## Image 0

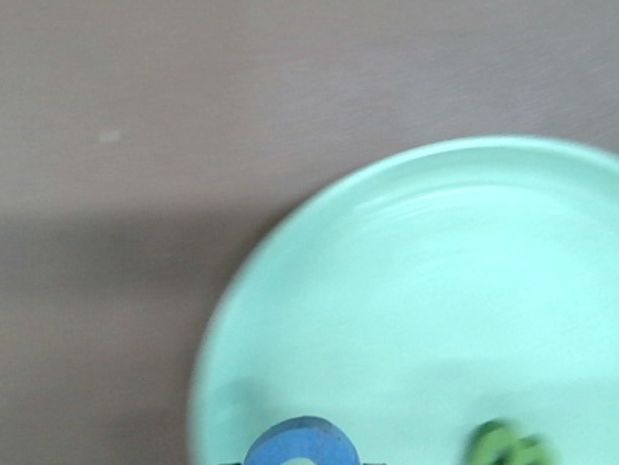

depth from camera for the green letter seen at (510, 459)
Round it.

approximately 0.21 meters

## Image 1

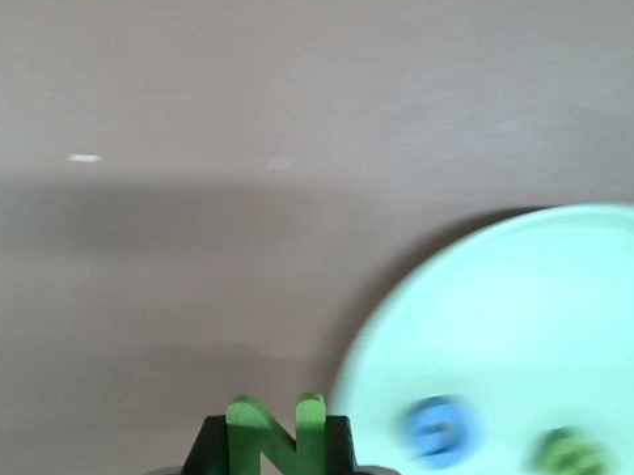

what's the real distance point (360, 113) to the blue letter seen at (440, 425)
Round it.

approximately 0.14 meters

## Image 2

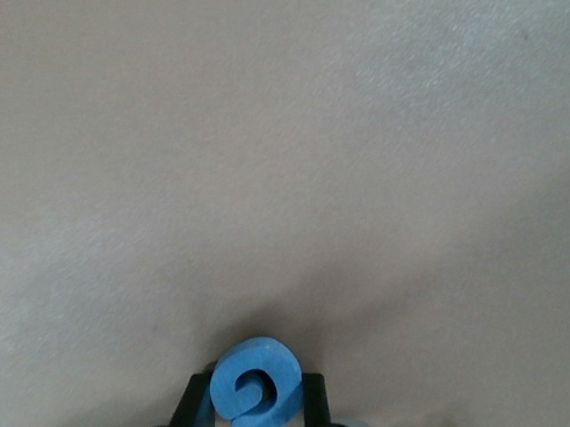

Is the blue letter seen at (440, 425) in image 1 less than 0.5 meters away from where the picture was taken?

yes

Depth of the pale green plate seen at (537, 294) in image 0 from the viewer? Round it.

approximately 0.21 meters

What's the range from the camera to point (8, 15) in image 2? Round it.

approximately 0.16 meters

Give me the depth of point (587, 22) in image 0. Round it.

approximately 0.20 meters

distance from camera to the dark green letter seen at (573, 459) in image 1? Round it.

approximately 0.22 meters

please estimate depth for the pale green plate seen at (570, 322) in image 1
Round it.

approximately 0.22 meters

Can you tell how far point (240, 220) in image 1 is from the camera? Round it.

approximately 0.22 meters

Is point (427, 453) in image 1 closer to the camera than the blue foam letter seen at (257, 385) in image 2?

no

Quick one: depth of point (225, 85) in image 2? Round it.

approximately 0.15 meters

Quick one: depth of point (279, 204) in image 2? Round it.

approximately 0.15 meters

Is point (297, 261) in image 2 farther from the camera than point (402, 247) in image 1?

no

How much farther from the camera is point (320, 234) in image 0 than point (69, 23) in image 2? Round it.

0.05 meters

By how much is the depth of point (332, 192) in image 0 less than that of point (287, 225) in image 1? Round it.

0.03 meters

